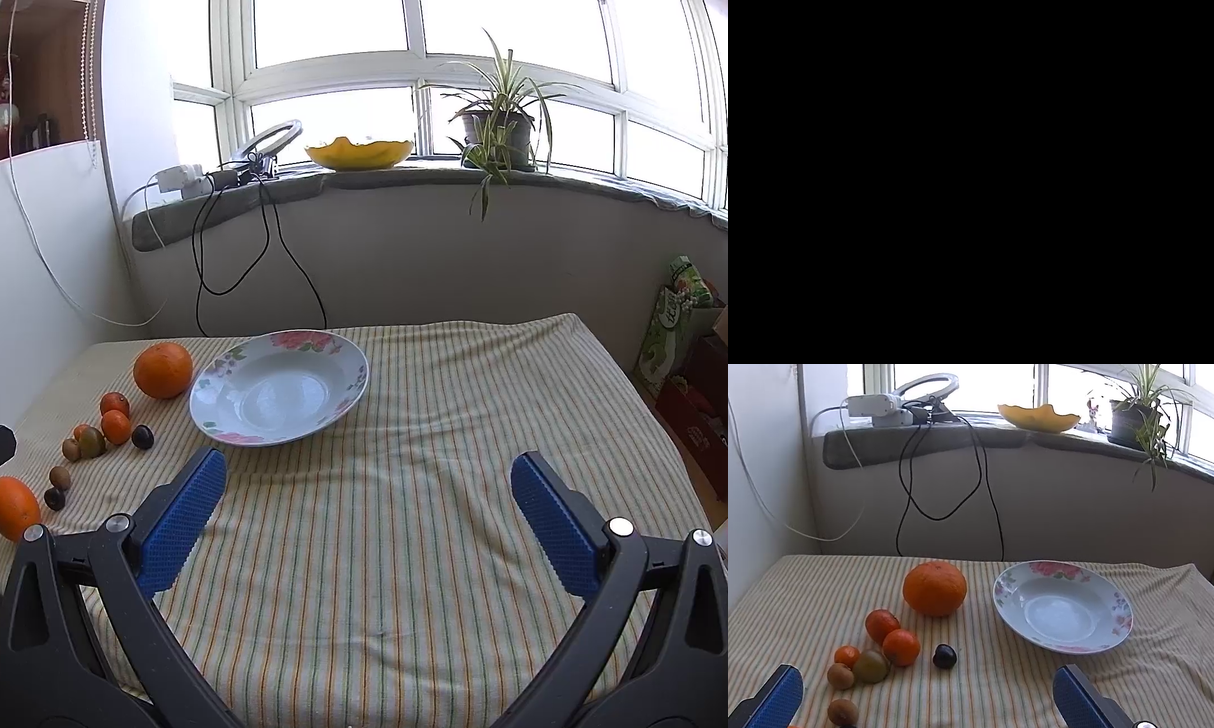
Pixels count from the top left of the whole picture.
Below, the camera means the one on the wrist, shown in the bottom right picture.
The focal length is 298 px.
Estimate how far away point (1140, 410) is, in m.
0.420
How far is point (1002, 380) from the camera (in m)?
1.059
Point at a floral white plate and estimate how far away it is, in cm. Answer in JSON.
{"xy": [1118, 617], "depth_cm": 29.7}
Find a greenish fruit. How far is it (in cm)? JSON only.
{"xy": [871, 666], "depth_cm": 26.4}
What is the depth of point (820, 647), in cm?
30.4
